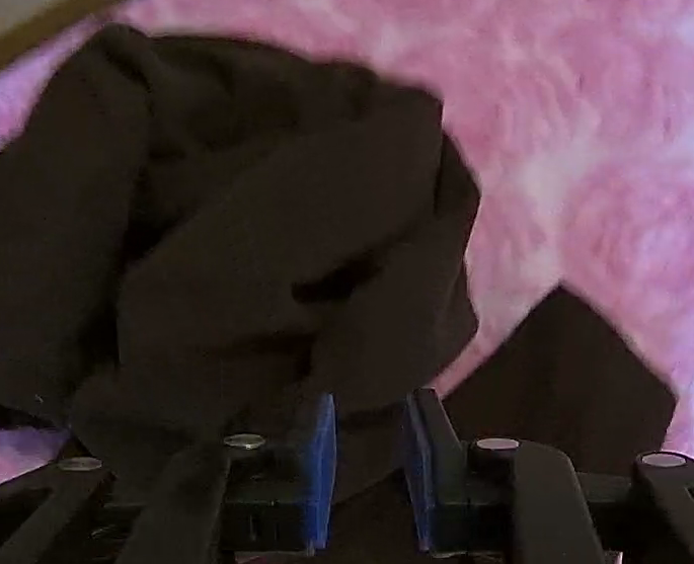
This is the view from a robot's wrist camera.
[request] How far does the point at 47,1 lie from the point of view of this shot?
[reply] 129cm, roughly.
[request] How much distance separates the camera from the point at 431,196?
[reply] It's roughly 31cm from the lens.
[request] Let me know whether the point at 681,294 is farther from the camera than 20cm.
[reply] Yep.
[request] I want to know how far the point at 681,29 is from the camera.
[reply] Somewhere near 51cm.
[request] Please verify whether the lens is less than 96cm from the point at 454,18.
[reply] Yep.
